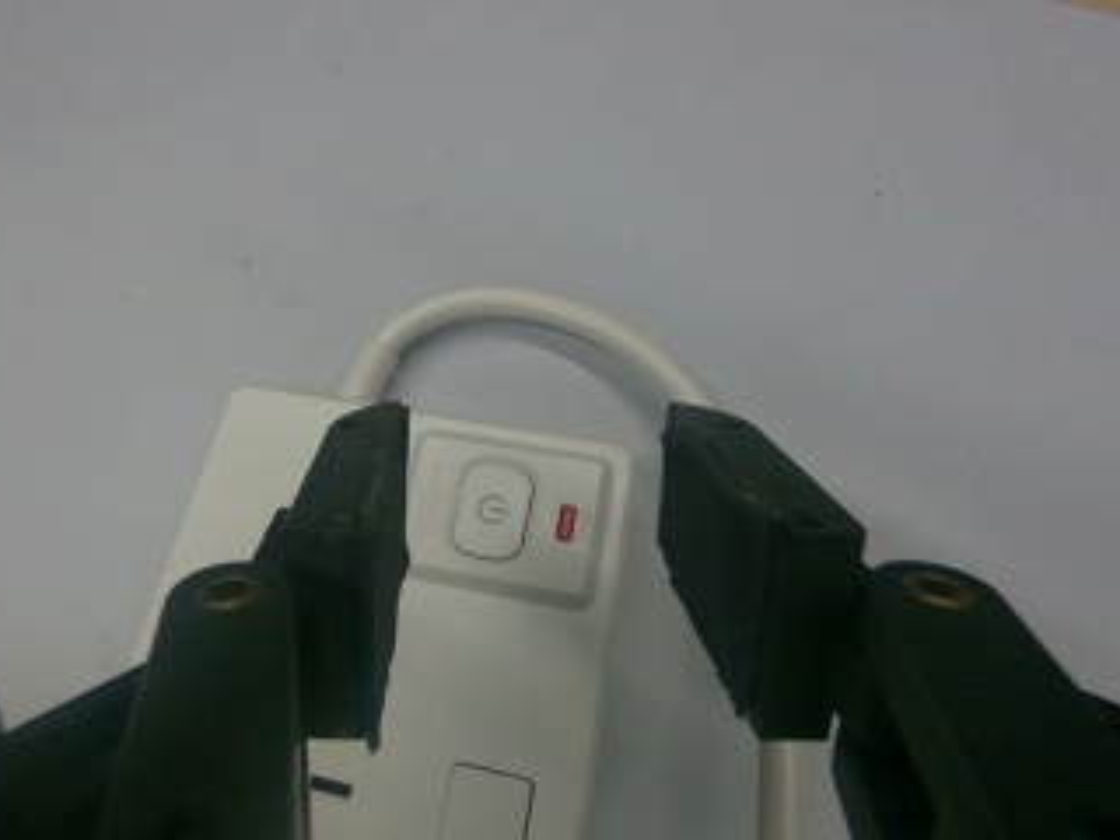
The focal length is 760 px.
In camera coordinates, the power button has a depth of 5 inches.
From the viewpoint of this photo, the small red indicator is 5 inches away.
